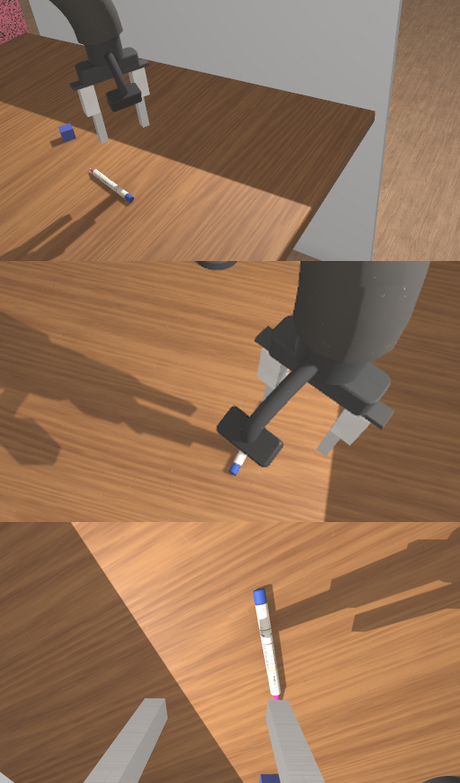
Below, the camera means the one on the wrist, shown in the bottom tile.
Depth comparison of the spot at pixel x=326, y=701 and the spot at pixel x=95, y=571: the farther is the spot at pixel x=326, y=701.
Between the spot at pixel x=201, y=690 and the marker seen at x=267, y=641, the more distant from the lens is the spot at pixel x=201, y=690.
Straight-line distance, the spot at pixel x=326, y=701 to the marker seen at x=267, y=641: 12 centimetres.
Seen from the camera, the spot at pixel x=413, y=557 lies at a depth of 19 centimetres.
